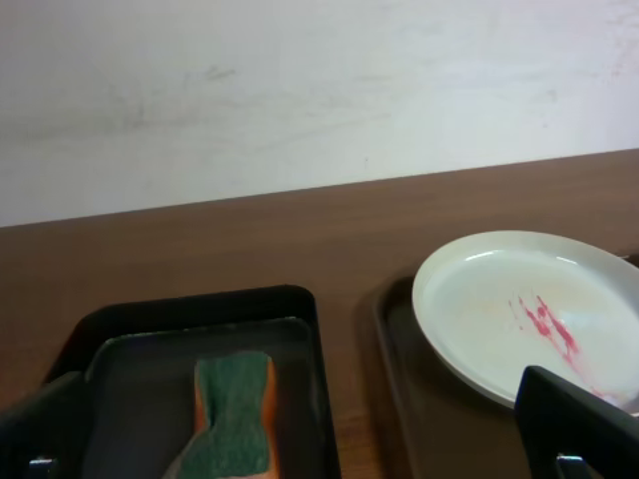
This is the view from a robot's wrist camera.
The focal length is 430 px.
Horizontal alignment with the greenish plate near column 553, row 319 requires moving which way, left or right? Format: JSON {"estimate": "right"}
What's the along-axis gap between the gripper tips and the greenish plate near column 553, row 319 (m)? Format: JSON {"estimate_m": 0.202}
